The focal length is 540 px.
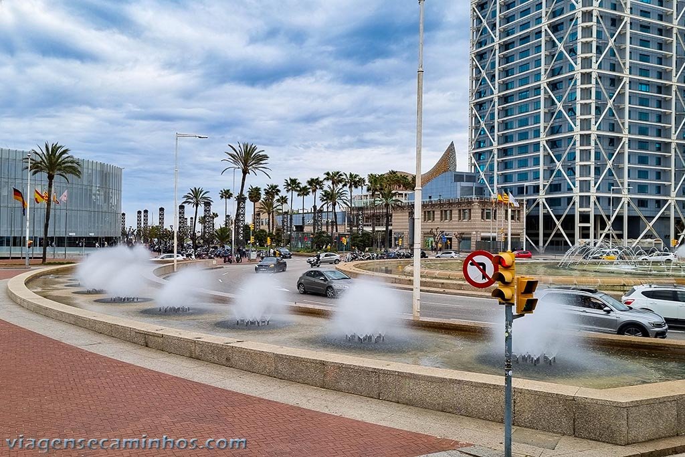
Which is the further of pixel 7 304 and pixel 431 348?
pixel 7 304

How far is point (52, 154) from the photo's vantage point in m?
54.4

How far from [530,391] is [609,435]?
1001 mm

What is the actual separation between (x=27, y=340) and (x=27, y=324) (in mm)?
2911

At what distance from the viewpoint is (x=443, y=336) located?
1284 cm

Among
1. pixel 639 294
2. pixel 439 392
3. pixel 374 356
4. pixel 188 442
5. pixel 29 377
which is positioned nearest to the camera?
pixel 188 442

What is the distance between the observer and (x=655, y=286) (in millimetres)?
17812

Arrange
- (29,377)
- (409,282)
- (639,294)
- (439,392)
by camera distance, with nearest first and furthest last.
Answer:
(439,392) < (29,377) < (639,294) < (409,282)

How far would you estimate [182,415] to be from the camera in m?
7.39

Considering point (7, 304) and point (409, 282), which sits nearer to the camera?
point (7, 304)

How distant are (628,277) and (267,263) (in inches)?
1088

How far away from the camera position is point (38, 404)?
7746mm

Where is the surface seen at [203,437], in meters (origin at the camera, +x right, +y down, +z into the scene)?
(-1.70, 2.57, 6.62)

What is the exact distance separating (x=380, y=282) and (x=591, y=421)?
2661cm

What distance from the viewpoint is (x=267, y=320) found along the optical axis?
50.9 ft

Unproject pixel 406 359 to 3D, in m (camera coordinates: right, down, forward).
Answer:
(1.26, 2.58, 10.66)

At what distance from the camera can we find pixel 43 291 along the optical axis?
24.7m

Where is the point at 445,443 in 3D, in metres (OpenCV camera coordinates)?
(1.27, 2.64, 6.64)

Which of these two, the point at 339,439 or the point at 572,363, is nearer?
the point at 339,439

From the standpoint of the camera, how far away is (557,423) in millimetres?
6895

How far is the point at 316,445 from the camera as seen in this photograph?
6.45 meters

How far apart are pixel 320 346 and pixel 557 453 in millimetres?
6422

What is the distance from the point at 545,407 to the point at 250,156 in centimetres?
6451
